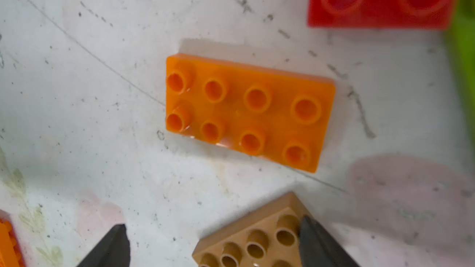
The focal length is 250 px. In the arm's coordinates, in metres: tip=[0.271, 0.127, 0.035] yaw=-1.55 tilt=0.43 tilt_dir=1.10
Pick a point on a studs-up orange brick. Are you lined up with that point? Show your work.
Studs-up orange brick: pixel (260, 112)
Going straight down, the gripper lands at: (233, 196)
Gap right in the image ≈ 0.014 m
Gap up in the image ≈ 0.047 m
Image right, in the arm's axes = (cos(yaw), sin(yaw)) = (cos(-1.55), sin(-1.55)) = (0.021, -1.000)
Image up, in the arm's axes = (-sin(yaw), cos(yaw)) = (1.000, 0.021)
Move = gap right * image right + gap up * image up = 0.014 * (0.021, -1.000) + 0.047 * (1.000, 0.021) = (0.047, -0.013) m
Goal = tip + move = (0.271, 0.127) + (0.047, -0.013) = (0.318, 0.114) m
Length of the move = sqrt(0.047^2 + (-0.013)^2) = 0.049 m
Lined up (within 0.02 m)? 0.049 >= 0.02, so no
